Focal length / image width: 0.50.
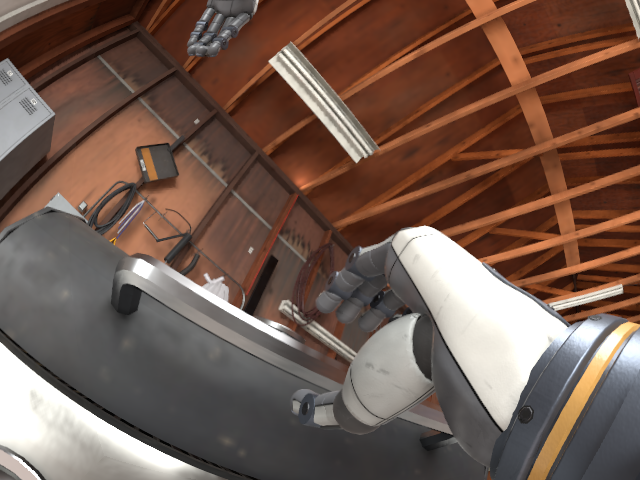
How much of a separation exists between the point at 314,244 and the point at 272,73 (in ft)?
6.11

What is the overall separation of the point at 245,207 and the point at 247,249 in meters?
0.41

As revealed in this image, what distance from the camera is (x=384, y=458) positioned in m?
0.23

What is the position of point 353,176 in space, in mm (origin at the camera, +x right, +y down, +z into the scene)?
(371, -703, 3476)

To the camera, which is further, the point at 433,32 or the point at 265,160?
the point at 265,160

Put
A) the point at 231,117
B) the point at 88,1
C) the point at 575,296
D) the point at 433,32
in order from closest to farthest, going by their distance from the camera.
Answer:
1. the point at 88,1
2. the point at 433,32
3. the point at 231,117
4. the point at 575,296

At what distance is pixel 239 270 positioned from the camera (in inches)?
106.48

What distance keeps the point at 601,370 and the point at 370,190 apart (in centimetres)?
361.9

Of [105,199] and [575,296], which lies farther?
[575,296]

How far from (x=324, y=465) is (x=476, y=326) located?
0.20 m

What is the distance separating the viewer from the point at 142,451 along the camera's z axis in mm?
131

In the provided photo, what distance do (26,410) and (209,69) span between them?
335.9 centimetres

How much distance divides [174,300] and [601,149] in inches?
168.51

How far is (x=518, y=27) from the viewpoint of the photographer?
88.43 inches

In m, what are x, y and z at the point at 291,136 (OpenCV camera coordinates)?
(-0.298, -1.082, 3.210)

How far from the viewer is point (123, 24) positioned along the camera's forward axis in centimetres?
212.3

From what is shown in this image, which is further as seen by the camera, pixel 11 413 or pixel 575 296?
pixel 575 296

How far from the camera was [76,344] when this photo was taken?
0.512ft

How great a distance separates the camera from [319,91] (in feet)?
7.96

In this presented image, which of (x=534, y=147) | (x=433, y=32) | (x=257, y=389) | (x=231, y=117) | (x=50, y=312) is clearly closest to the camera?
(x=50, y=312)

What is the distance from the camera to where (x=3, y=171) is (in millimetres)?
1126

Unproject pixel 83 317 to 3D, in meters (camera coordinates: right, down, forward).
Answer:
(-0.157, 0.051, 0.167)

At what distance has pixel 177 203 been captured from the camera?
241.2cm
